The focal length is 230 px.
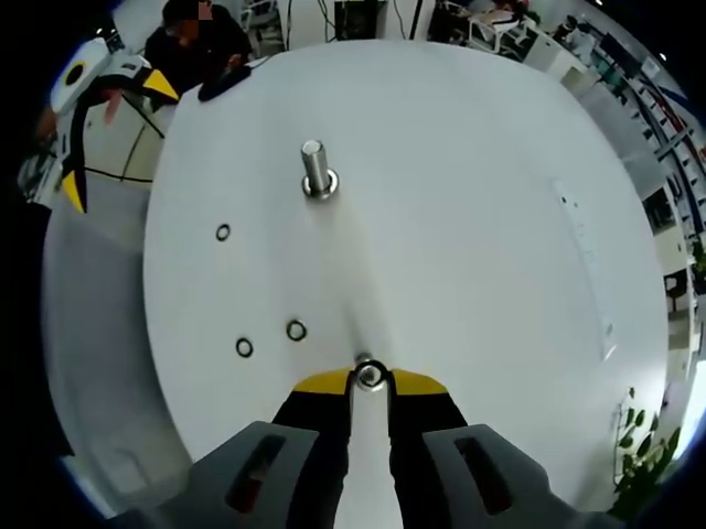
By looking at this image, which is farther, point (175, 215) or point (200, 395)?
point (175, 215)

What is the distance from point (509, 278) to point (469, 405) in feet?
0.434

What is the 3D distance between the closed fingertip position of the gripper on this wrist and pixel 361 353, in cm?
6.3

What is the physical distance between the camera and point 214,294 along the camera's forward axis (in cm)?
19.5

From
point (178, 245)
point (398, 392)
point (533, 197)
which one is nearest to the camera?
point (398, 392)

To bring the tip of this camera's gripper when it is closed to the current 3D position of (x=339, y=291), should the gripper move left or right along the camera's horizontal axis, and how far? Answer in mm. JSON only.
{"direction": "left", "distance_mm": 22}

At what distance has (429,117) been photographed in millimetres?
253

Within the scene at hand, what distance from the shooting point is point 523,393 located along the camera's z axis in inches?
7.04

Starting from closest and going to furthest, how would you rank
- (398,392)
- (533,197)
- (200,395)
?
(398,392), (200,395), (533,197)

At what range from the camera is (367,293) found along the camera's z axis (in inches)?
7.87

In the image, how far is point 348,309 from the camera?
19.6cm

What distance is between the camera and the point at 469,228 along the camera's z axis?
21.7cm

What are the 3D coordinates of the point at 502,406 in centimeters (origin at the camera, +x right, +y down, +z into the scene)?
(14.4, 13.8, 17.6)

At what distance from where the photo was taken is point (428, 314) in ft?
0.646

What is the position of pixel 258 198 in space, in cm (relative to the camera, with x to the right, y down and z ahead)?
(-10.5, -7.4, 21.8)

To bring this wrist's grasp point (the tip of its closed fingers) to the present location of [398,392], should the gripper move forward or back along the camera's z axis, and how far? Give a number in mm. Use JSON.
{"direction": "back", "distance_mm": 41}

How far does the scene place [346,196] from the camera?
220 millimetres

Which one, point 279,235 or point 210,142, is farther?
point 210,142

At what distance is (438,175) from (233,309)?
0.248m

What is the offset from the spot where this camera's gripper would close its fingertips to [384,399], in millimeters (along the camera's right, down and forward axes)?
(16, 49, 54)

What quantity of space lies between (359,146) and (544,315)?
11.11 inches

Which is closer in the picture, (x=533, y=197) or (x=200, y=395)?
(x=200, y=395)

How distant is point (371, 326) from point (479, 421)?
14.9cm

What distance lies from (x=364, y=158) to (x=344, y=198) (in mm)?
57

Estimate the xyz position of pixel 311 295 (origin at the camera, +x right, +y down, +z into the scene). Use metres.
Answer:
(-0.042, 0.022, 0.198)

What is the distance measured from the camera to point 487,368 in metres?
0.186

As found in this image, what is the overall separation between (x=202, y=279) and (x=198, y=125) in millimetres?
265
